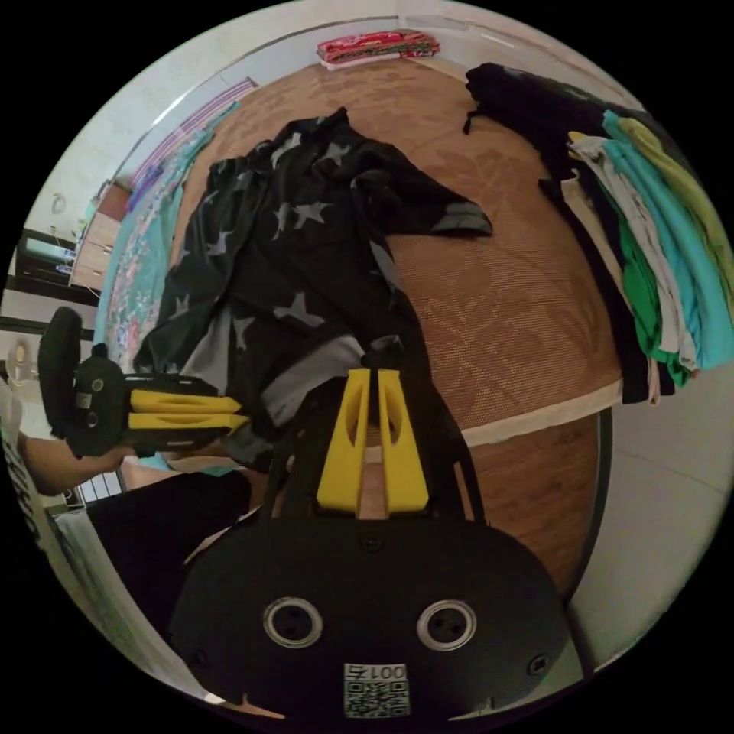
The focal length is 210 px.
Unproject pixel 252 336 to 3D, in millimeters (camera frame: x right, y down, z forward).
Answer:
(-153, -52, 260)

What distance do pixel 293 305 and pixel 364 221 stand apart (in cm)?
13.5

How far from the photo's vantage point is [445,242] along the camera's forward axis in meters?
0.223

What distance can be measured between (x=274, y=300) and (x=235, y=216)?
23.3cm

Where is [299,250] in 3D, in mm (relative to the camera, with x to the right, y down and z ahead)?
(-91, -166, 251)

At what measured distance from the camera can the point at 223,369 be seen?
0.273 m

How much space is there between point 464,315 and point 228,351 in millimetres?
313

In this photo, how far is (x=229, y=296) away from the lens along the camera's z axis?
11.05 inches

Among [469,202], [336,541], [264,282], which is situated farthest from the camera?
[264,282]

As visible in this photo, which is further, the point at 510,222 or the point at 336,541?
the point at 510,222

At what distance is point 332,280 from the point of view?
9.26 inches

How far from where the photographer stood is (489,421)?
7.62 inches

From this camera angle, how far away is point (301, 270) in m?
0.248

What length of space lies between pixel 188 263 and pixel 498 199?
1.832ft

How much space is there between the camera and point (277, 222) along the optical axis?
26.1 centimetres

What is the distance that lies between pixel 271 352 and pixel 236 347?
71 mm

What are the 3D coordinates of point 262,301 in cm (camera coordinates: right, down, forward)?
(-14.1, -9.8, 25.9)

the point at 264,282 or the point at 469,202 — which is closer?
the point at 469,202

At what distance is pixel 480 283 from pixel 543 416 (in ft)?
0.538

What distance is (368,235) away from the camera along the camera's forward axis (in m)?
0.221

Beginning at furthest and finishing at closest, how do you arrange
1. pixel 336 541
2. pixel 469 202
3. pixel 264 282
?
1. pixel 264 282
2. pixel 469 202
3. pixel 336 541

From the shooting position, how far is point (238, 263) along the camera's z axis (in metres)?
0.280
